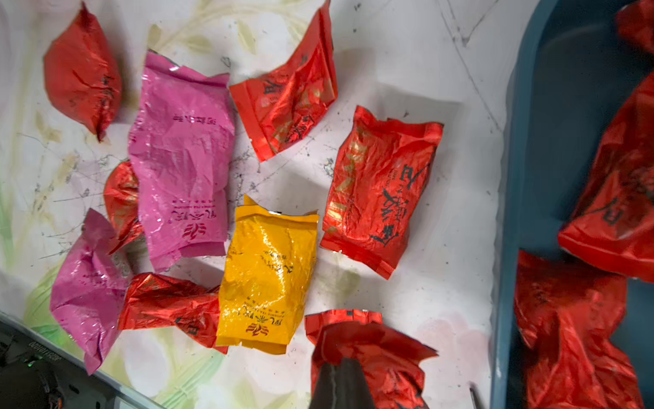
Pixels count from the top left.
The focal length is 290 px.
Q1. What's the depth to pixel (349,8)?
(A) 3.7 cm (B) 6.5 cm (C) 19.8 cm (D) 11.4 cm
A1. (C)

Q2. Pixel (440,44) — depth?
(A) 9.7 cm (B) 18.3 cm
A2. (B)

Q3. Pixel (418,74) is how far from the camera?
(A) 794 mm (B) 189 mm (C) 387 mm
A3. (B)

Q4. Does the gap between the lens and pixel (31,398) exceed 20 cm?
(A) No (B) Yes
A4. (B)

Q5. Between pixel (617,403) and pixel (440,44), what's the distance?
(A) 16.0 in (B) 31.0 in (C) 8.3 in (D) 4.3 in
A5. (C)

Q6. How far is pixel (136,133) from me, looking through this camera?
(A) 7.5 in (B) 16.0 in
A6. (A)

